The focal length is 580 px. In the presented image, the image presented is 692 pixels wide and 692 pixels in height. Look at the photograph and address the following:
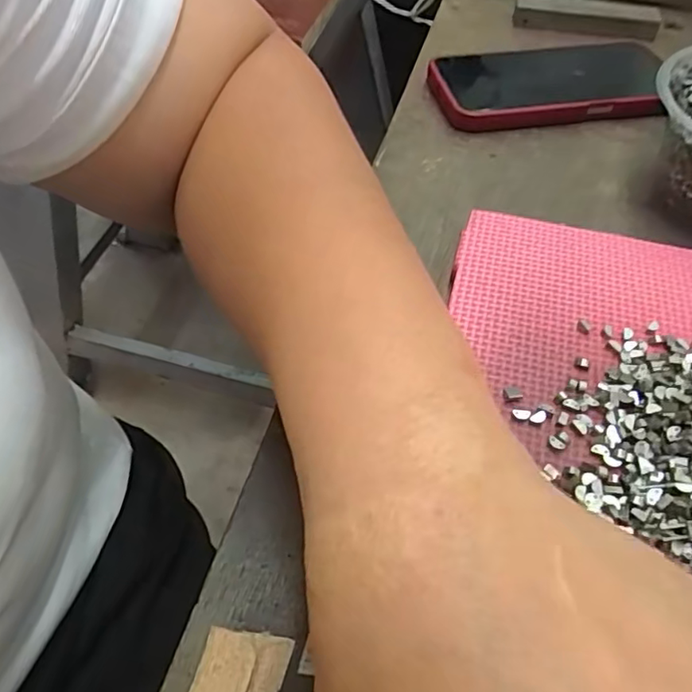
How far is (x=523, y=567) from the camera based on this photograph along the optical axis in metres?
0.11

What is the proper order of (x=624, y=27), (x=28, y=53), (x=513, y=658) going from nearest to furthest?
1. (x=513, y=658)
2. (x=28, y=53)
3. (x=624, y=27)

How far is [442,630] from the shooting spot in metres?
0.10

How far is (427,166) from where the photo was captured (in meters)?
0.35

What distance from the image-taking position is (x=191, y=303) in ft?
3.84

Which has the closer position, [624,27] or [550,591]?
[550,591]

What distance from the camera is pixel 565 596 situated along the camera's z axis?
0.355 feet

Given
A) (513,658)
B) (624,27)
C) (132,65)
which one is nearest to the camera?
(513,658)

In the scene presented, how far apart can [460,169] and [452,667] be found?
11.98 inches

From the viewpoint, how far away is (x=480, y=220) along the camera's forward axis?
30.2 cm

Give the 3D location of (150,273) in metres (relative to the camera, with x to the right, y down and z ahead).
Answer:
(-0.428, -0.160, 1.276)

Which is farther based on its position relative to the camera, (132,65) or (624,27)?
(624,27)

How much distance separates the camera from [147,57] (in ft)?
0.62

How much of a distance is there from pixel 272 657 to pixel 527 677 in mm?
115

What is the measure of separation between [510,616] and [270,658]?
11.4cm

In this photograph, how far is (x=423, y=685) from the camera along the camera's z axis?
3.96 inches

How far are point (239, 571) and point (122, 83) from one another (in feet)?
0.56

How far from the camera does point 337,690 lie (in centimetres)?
11.2

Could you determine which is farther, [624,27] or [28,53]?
[624,27]

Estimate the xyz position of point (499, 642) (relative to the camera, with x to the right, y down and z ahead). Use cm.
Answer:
(2.7, 5.1, 10.1)

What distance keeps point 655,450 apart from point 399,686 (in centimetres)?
15.5

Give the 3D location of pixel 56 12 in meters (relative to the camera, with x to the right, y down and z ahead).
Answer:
(-0.083, -0.096, 0.167)
